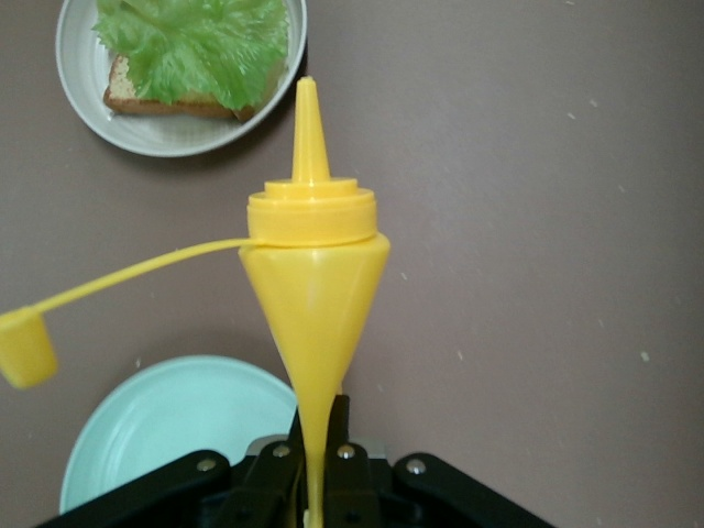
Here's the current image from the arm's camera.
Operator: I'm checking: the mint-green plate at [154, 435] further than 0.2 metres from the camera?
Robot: yes
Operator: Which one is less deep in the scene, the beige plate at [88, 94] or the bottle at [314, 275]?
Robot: the bottle
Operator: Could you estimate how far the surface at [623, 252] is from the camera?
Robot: 0.300 metres
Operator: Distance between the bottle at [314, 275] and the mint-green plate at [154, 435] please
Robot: 0.259 metres
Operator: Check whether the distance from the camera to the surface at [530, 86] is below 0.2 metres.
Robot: no
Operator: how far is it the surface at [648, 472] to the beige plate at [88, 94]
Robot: 0.491 metres
